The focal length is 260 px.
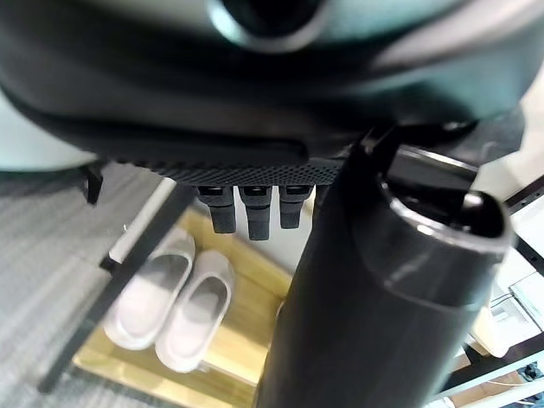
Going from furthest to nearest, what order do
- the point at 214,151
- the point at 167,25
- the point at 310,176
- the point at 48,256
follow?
the point at 48,256, the point at 310,176, the point at 214,151, the point at 167,25

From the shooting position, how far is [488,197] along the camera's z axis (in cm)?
6.2

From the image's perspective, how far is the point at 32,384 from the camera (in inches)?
18.63

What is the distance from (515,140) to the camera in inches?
2.34

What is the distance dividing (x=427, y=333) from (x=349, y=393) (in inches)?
1.05

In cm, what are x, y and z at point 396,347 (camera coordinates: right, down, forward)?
(3.1, 3.5, 6.2)

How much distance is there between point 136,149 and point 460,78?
71 mm

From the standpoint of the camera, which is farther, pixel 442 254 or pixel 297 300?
pixel 297 300

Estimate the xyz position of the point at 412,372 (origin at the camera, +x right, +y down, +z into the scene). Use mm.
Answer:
(36, 42, 62)

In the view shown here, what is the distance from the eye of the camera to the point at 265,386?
0.293ft

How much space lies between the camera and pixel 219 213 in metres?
0.147

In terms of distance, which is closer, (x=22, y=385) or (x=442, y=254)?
(x=442, y=254)

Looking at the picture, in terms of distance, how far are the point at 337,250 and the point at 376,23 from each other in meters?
0.050

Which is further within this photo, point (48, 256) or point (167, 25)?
point (48, 256)

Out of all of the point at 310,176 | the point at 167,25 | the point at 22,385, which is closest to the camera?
the point at 167,25

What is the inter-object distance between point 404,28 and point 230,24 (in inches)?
1.15

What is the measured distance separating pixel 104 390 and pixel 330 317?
26.74 inches

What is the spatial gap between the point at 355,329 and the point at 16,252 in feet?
2.548

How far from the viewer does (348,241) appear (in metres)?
0.067

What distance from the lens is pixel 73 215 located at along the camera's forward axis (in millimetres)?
710

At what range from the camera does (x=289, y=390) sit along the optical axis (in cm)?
7.8

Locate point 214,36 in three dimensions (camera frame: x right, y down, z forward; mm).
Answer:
(-10, -29, 46)

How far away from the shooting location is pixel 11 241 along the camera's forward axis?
589 millimetres
